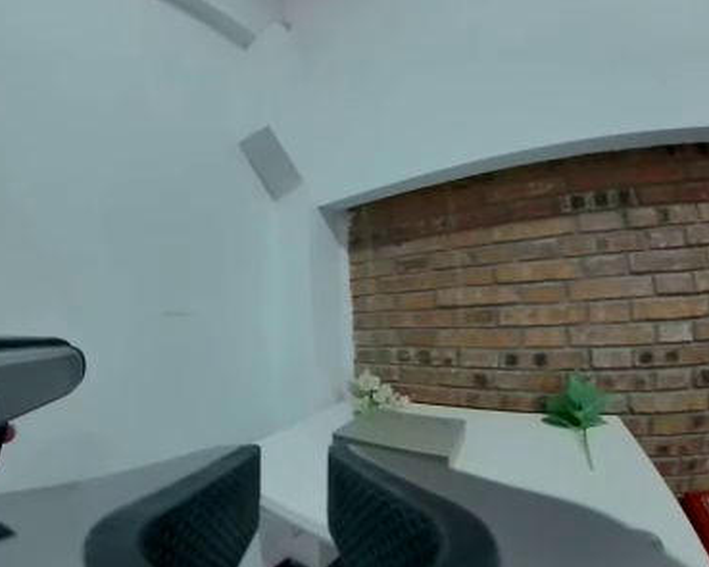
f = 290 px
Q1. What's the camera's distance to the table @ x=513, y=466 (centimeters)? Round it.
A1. Approximately 48 cm.

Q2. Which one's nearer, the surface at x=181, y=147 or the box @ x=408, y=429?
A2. The box @ x=408, y=429.

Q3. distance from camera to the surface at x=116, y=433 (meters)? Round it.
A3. Approximately 0.44 m.

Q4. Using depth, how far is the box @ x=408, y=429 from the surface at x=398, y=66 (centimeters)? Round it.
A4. Approximately 104 cm.

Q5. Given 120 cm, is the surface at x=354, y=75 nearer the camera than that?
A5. Yep.

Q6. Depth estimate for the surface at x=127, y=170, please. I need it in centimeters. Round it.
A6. Approximately 55 cm.

